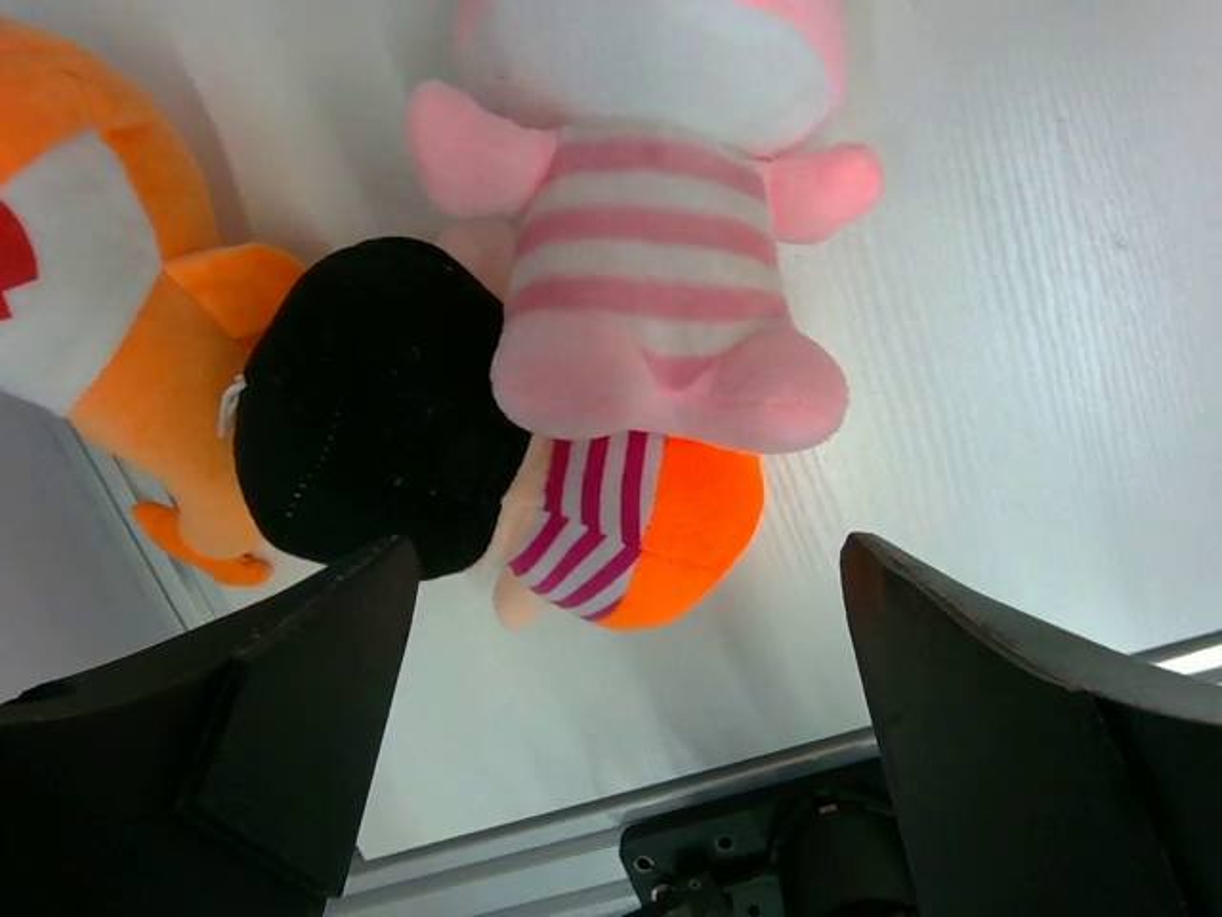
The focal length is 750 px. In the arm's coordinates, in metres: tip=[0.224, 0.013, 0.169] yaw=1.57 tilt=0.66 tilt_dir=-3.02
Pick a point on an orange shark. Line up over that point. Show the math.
Orange shark: at (134, 319)
Spot straight below the gripper: (655, 458)
Gap right in the image: about -0.164 m
Gap up in the image: about 0.045 m
Image right, in the arm's axes = (cos(yaw), sin(yaw)) = (cos(1.57), sin(1.57)) = (0.001, 1.000)
Image up, in the arm's axes = (-sin(yaw), cos(yaw)) = (-1.000, 0.001)
Move = gap right * image right + gap up * image up = -0.164 * (0.001, 1.000) + 0.045 * (-1.000, 0.001) = (-0.045, -0.164) m
Target = tip + move = (0.224, 0.013) + (-0.045, -0.164) = (0.179, -0.151) m
Length of the move = sqrt((-0.045)^2 + (-0.164)^2) = 0.170 m
Lined up before the move (within 0.02 m)? 0.170 >= 0.02, so no
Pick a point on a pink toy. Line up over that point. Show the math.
Pink toy: at (638, 128)
Spot straight below the gripper: (655, 458)
Gap right in the image: about -0.003 m
Gap up in the image: about 0.094 m
Image right, in the arm's axes = (cos(yaw), sin(yaw)) = (cos(1.57), sin(1.57)) = (0.001, 1.000)
Image up, in the arm's axes = (-sin(yaw), cos(yaw)) = (-1.000, 0.001)
Move = gap right * image right + gap up * image up = -0.003 * (0.001, 1.000) + 0.094 * (-1.000, 0.001) = (-0.094, -0.003) m
Target = tip + move = (0.224, 0.013) + (-0.094, -0.003) = (0.130, 0.010) m
Length of the move = sqrt((-0.094)^2 + (-0.003)^2) = 0.094 m
Lined up before the move (within 0.02 m)? 0.094 >= 0.02, so no
